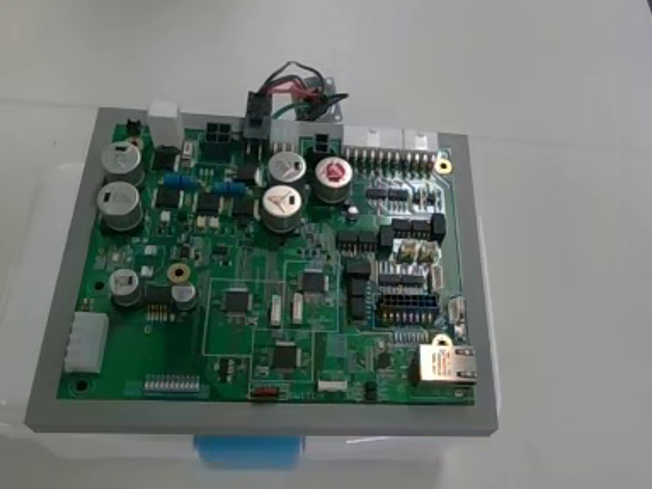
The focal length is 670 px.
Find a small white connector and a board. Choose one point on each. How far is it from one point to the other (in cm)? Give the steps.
Small white connector: at (85, 343), depth ≈ 27.4 cm
Board: at (256, 314), depth ≈ 29.9 cm
Offset across the image ≈ 6.6 cm
Depth offset = 29.9 − 27.4 = 2.5 cm
Distance = √(offset across the image² + depth offset²) = √(6.6² + 2.5²) = 7.1 cm
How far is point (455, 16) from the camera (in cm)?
63.3
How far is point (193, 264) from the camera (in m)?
0.306
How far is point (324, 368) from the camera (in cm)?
29.1
